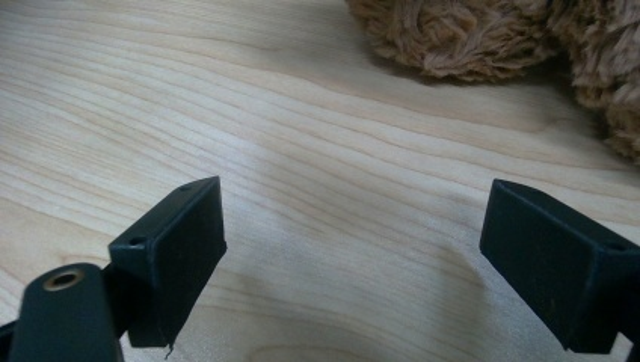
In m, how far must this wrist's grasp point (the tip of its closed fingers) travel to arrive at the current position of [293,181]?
0.026

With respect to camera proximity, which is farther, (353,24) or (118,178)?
(353,24)

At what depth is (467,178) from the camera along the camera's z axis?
125 millimetres

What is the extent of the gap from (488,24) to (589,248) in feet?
0.328

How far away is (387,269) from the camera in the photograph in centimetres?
10.9

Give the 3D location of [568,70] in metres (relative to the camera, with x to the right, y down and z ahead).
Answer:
(0.117, -0.052, 0.154)

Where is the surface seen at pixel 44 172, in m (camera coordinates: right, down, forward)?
(-0.116, -0.003, 0.137)

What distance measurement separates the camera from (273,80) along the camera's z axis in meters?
0.160

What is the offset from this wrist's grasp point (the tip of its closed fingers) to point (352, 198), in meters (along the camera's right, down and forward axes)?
(0.004, 0.000, 0.011)

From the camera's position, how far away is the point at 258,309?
104mm

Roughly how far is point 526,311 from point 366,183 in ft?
0.216

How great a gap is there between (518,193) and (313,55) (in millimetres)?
123

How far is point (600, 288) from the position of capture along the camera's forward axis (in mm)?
61

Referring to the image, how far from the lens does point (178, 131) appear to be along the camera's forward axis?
0.476 feet

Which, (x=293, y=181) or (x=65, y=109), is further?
(x=65, y=109)

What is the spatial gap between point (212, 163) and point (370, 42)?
0.336 ft

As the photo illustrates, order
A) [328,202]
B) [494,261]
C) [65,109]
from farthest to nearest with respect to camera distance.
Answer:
[65,109], [328,202], [494,261]

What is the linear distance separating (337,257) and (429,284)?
31 millimetres

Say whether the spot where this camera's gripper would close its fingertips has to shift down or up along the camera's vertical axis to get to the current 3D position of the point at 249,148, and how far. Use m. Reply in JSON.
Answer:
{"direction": "up", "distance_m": 0.020}

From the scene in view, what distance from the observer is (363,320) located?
0.101 metres

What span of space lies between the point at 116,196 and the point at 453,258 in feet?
0.419

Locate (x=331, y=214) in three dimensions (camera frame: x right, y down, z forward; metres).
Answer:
(0.004, 0.013, 0.120)

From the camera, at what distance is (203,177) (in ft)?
0.433

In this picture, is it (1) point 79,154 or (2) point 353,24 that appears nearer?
(1) point 79,154

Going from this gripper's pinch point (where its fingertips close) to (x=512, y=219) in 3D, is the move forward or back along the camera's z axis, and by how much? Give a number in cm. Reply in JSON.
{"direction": "back", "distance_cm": 3.1}

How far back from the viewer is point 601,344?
6.4 cm

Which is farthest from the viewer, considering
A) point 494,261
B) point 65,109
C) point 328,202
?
point 65,109
